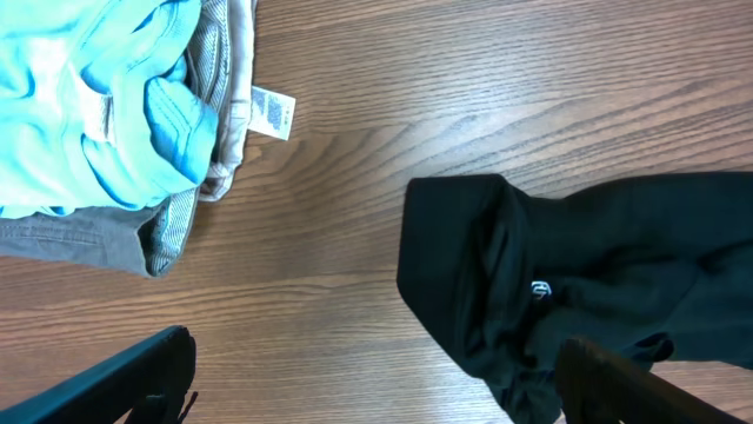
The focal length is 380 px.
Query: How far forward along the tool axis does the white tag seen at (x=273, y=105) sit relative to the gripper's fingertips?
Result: 25.9 cm
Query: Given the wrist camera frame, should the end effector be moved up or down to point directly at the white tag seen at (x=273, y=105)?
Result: up
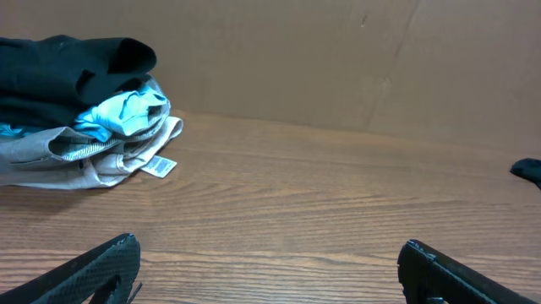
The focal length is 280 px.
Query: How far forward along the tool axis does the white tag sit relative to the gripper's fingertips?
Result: 28.3 cm
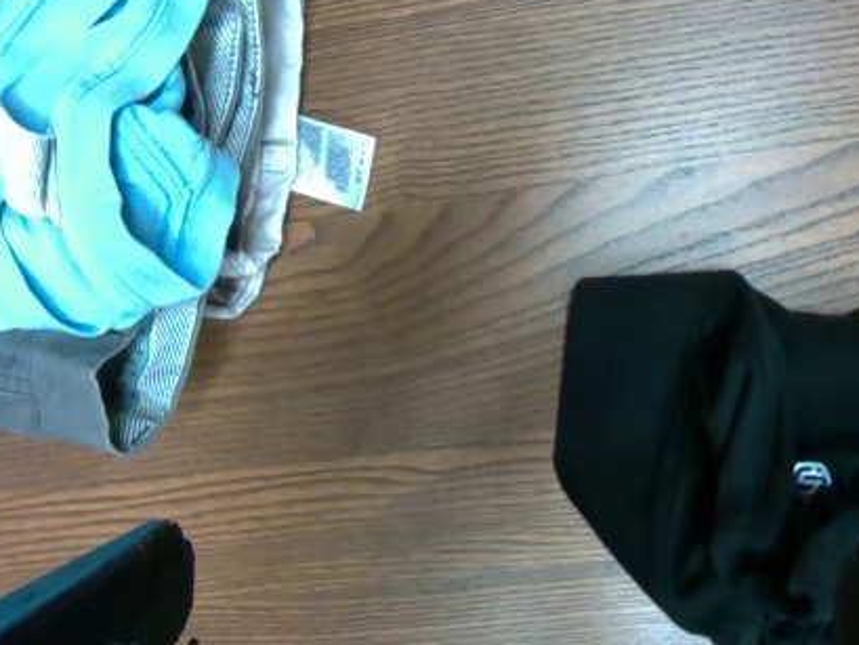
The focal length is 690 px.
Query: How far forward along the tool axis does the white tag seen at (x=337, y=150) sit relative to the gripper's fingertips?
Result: 26.0 cm
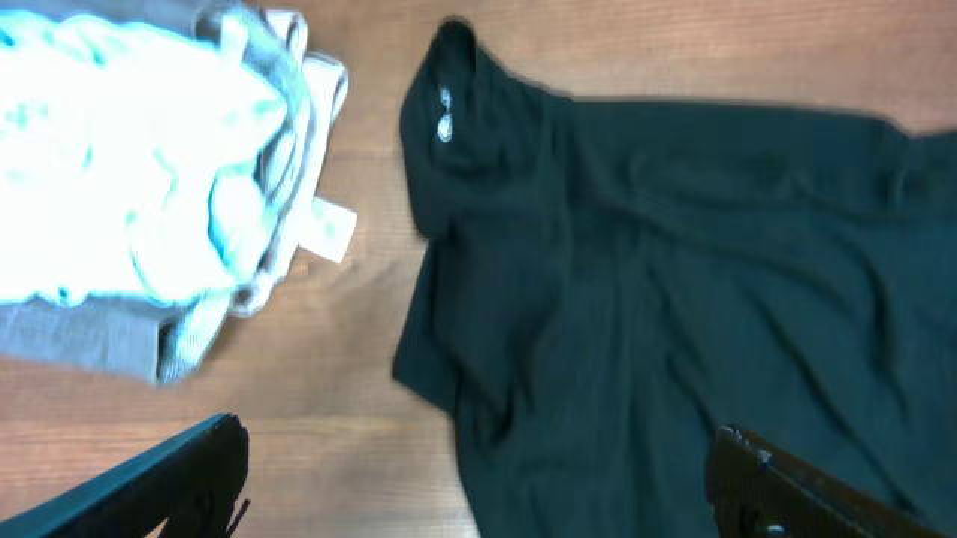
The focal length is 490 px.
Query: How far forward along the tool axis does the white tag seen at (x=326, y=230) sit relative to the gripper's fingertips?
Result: 28.7 cm
